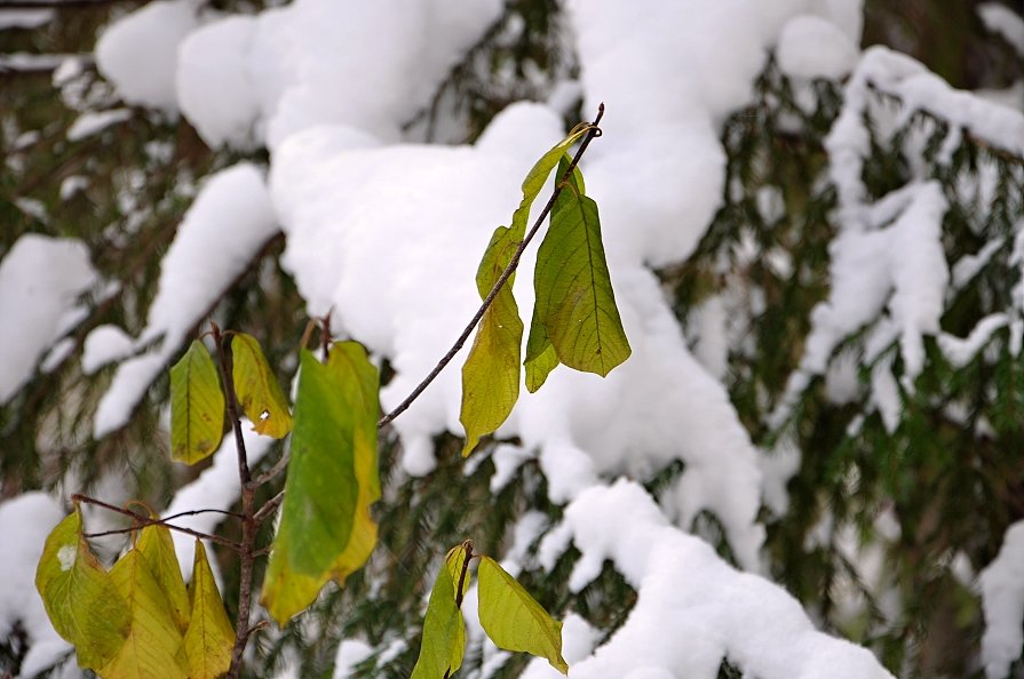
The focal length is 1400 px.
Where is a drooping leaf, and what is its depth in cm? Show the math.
Position in the image: (502, 316)
Edge pixels: (468, 453), (578, 126)
Apparent size = √((578 − 468)² + (453 − 126)²) = 345 px
Physical size ≈ 10.4 cm
Distance = focal length × physical size ÷ apparent size = 1400 × 10.4 ÷ 345 = 42.2 cm
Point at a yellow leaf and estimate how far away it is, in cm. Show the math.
Position in the image: (81, 596)
Edge pixels: (56, 527), (105, 663)
Apparent size = √((105 − 56)² + (663 − 527)²) = 145 px
Physical size ≈ 4.5 cm
Distance = focal length × physical size ÷ apparent size = 1400 × 4.5 ÷ 145 = 43.4 cm
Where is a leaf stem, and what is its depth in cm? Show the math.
Position in the image: (500, 279)
Edge pixels: (381, 428), (603, 103)
Apparent size = √((603 − 381)² + (428 − 103)²) = 394 px
Physical size ≈ 11.6 cm
Distance = focal length × physical size ÷ apparent size = 1400 × 11.6 ÷ 394 = 41.2 cm
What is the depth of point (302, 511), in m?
0.358
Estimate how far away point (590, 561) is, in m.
0.614
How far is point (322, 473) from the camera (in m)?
0.358
